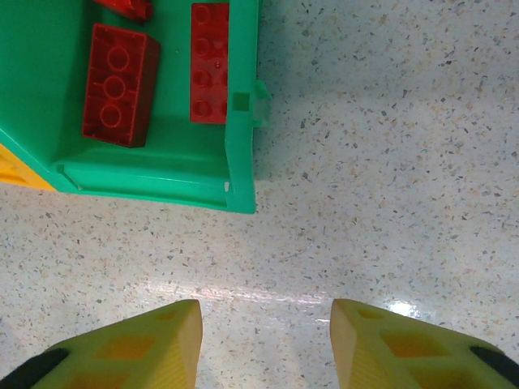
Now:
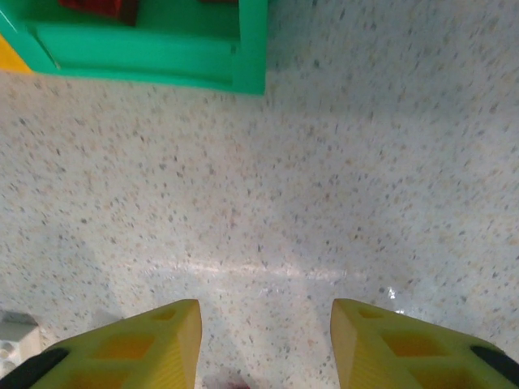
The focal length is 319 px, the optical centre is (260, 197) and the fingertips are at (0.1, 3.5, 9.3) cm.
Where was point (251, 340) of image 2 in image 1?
out of view
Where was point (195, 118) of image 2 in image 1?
[198, 217]
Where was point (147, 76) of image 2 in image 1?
[156, 197]
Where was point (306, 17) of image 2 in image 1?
[295, 137]
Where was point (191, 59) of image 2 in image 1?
[192, 188]
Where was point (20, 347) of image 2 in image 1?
out of view
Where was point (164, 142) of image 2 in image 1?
[171, 237]
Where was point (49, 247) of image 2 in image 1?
[68, 323]
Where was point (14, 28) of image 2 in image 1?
[46, 170]
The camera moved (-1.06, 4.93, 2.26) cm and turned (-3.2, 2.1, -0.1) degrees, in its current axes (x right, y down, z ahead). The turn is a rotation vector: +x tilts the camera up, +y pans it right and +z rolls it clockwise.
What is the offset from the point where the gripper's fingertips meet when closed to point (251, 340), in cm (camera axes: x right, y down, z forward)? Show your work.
Same point in image 1: out of view, so can't triangulate
Depth ≈ 22.3 cm
Right of the camera = (x − centre x) × depth / focal length = (251 − 260) × 22.3 / 319 = -0.6 cm
Down from the camera = (y − centre y) × depth / focal length = (340 − 197) × 22.3 / 319 = 10.0 cm
From the fingertips = (right, down, depth) − fingertips = (-0.6, 10.0, 22.3) − (0.1, 3.5, 9.3) = (-0.7, 6.5, 13.0) cm
Would closing now pinch that exact spot? no
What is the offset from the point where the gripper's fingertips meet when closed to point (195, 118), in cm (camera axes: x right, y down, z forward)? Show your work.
Same point in image 1: (198, 217)
Lens distortion: small
Without the rotation = (198, 217) rotated by (3.2, -2.1, 0.1) degrees = (186, 199)
Disparity in y = 199 − 118 = 81 px
Pixels from centre = 199 − 197 = 2 px
Depth = (focal length × move down − pixels from centre × move ahead) / disparity = (319 × 4.93 − 2 × 2.26) / 81 = (1572.67 − 4.52) / 81 = 1568.15 / 81 = 19.4 cm
Right of the camera = (x − centre x) × depth / focal length = (195 − 260) × 19.4 / 319 = -4.0 cm
Down from the camera = (y − centre y) × depth / focal length = (118 − 197) × 19.4 / 319 = -4.8 cm
From the fingertips = (right, down, depth) − fingertips = (-4.0, -4.8, 19.4) − (0.1, 3.5, 9.3) = (-4.1, -8.3, 10.1) cm
Would closing now pinch that exact spot? no
